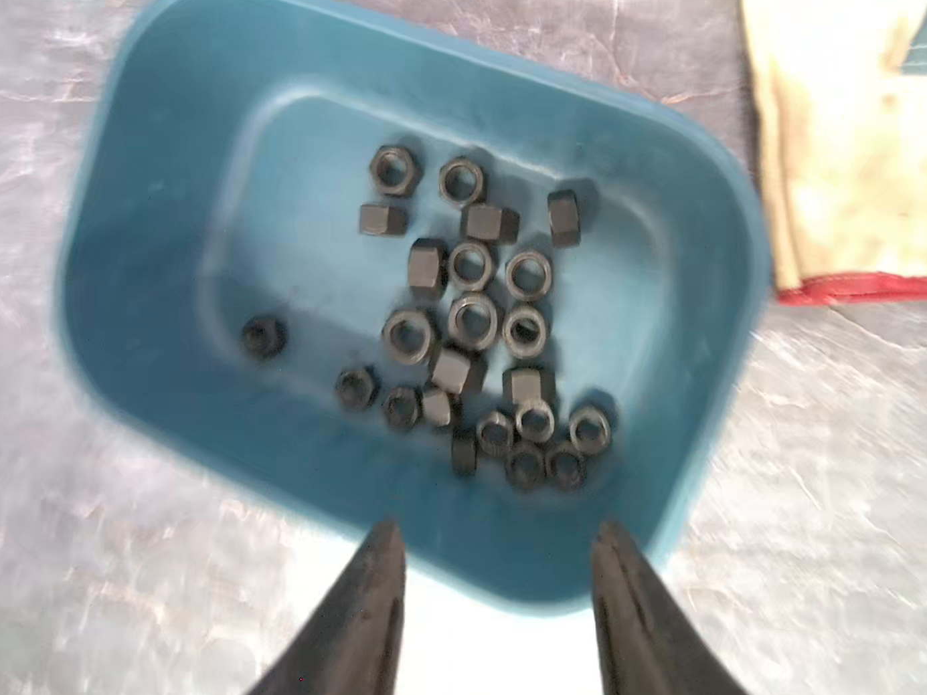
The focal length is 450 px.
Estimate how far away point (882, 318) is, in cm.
18.8
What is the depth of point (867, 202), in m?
0.174
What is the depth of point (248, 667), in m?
0.233
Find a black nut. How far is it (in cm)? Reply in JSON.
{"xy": [564, 211], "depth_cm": 18.8}
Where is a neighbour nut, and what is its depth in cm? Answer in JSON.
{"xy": [426, 269], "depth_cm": 19.4}
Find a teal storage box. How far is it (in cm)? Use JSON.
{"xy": [265, 82], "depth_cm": 21.3}
